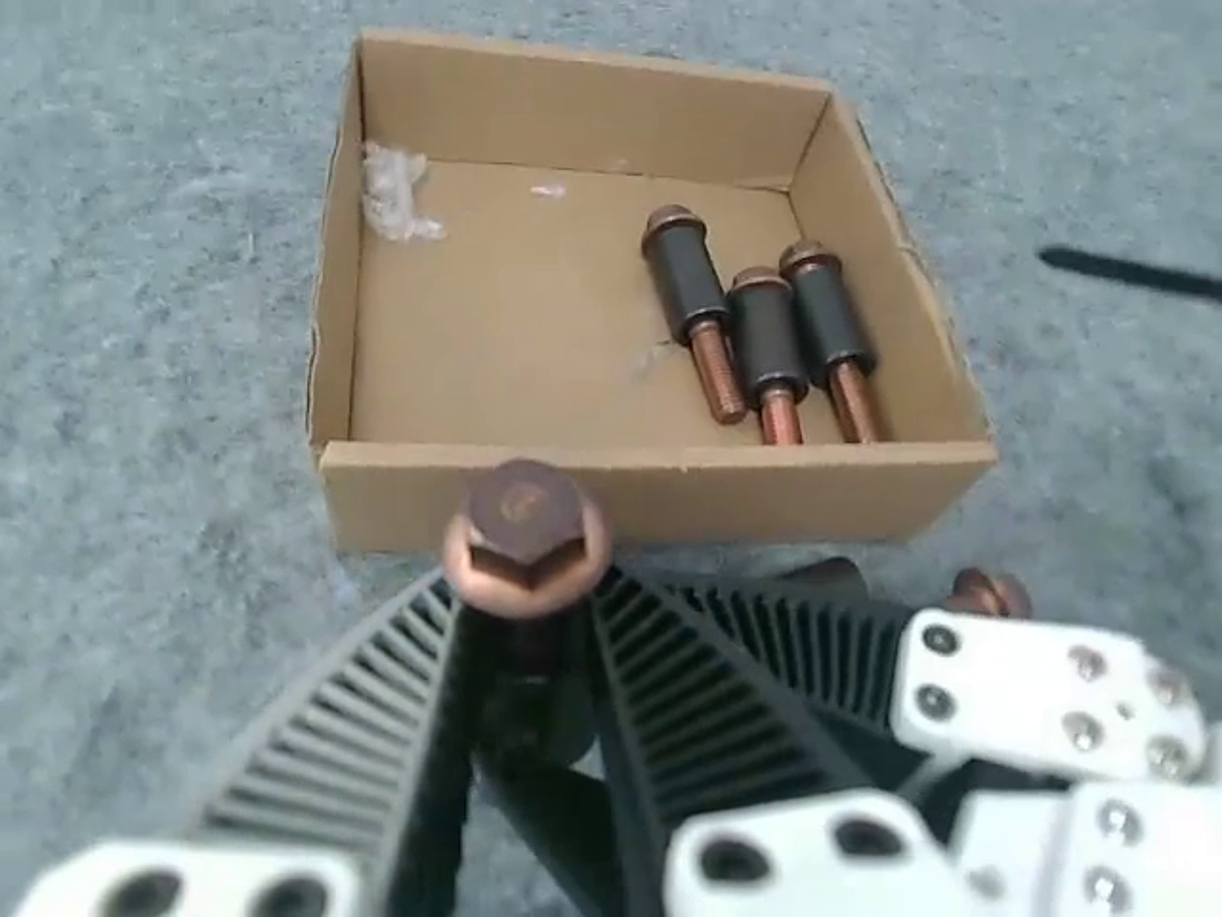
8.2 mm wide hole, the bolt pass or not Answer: No
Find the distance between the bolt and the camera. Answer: About 104 mm
